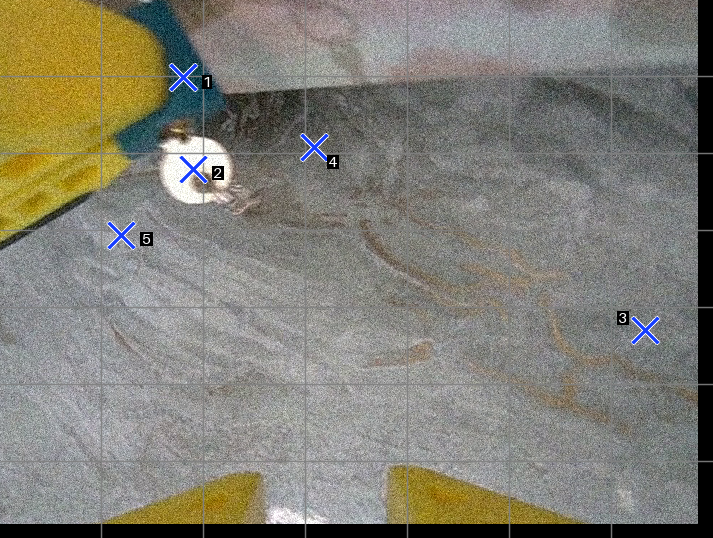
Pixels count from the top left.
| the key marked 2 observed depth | 11.2 centimetres |
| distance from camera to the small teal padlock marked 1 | 11.3 centimetres |
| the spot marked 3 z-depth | 15.8 centimetres |
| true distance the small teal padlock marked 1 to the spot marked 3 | 13.6 centimetres |
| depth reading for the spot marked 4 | 21.5 centimetres |
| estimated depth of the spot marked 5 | 26.0 centimetres |
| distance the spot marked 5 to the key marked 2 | 16.6 centimetres |
